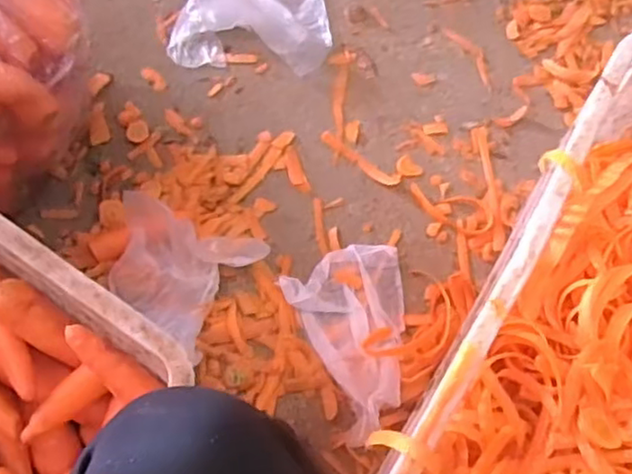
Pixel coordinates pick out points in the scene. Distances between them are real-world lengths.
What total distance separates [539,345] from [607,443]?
9.3cm

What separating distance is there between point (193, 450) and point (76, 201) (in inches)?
23.48

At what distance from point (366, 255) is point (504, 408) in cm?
30.0

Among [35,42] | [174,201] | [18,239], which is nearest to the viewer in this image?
[18,239]

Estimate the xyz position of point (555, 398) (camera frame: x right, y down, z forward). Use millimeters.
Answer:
(199, 136, 531)

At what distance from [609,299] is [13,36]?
58.7 centimetres

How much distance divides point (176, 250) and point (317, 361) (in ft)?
0.684

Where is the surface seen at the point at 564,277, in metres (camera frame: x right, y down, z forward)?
(0.222, 0.038, 0.580)

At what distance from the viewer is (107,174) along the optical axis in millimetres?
835

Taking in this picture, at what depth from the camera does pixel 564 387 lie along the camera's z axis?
0.533 m

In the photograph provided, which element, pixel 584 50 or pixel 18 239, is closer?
pixel 18 239

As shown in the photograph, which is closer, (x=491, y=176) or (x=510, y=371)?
(x=510, y=371)

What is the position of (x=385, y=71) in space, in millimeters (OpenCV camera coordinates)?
(96, -224, 920)

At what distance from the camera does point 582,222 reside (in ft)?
1.914

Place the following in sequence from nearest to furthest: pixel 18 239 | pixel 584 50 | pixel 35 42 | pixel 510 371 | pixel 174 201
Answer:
pixel 18 239, pixel 510 371, pixel 35 42, pixel 174 201, pixel 584 50

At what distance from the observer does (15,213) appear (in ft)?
2.640

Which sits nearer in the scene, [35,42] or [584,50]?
[35,42]

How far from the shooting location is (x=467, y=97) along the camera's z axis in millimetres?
901

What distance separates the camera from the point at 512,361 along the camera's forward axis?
56.6 cm

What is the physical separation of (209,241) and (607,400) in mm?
458

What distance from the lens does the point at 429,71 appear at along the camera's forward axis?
36.17 inches

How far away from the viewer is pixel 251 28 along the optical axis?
0.913 metres

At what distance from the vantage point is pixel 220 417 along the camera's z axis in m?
0.318
